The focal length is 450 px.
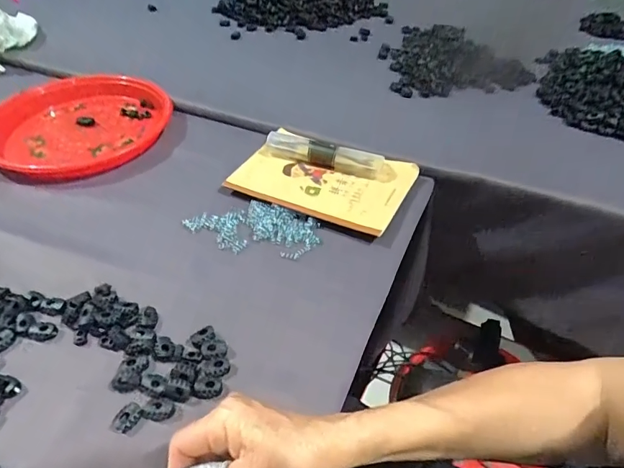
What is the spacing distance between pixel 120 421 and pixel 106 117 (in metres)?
0.503

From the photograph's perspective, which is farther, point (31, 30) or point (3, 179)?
point (31, 30)

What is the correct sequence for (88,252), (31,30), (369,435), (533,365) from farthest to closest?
(31,30)
(88,252)
(533,365)
(369,435)

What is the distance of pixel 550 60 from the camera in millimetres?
852

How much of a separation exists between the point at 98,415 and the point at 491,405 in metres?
0.304

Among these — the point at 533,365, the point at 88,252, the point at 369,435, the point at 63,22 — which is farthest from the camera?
the point at 63,22

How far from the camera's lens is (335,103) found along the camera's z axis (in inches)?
49.78

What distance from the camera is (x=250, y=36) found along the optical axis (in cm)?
102.8

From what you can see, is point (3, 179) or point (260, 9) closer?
point (3, 179)

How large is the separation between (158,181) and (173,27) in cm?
88.2

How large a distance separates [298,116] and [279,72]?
21.1cm

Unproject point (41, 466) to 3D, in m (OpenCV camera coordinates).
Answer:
(-0.200, 0.172, 0.331)

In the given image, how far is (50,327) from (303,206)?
28.7cm

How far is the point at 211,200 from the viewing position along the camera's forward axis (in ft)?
1.873

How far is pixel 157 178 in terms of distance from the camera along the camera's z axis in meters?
0.589

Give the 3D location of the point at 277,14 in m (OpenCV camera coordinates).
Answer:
(-0.074, -0.475, 0.968)

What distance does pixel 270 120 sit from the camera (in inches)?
54.77

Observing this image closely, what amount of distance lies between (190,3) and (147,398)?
1092 mm

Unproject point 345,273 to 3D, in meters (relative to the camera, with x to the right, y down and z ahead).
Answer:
(0.037, 0.043, 0.480)

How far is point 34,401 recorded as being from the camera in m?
0.368

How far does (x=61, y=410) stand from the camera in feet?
1.188

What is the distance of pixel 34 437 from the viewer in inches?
13.66

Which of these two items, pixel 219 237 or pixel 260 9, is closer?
pixel 219 237
